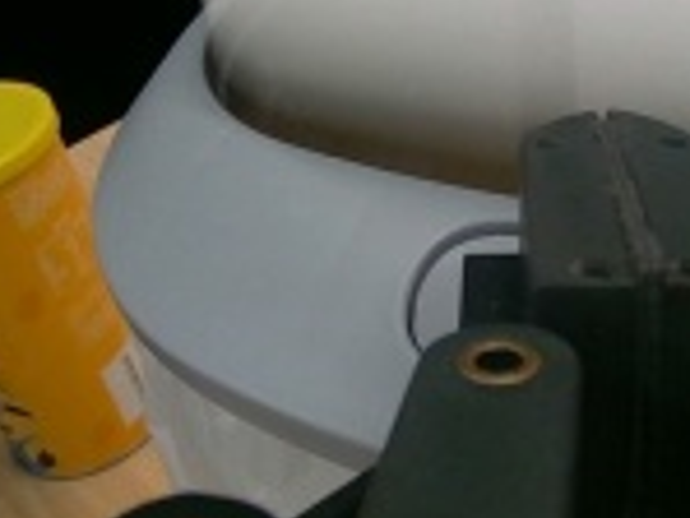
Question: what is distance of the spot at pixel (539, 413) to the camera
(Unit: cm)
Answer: Looks like 6.7 centimeters.

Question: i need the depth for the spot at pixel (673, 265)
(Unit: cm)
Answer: 7.8 centimeters from the camera.

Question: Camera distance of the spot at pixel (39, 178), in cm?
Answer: Close to 37.5 centimeters.

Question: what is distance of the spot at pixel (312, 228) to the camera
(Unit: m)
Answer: Maybe 0.130 meters.

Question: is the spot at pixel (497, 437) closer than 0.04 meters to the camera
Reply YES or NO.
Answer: NO

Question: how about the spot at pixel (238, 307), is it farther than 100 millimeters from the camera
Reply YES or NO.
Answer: YES

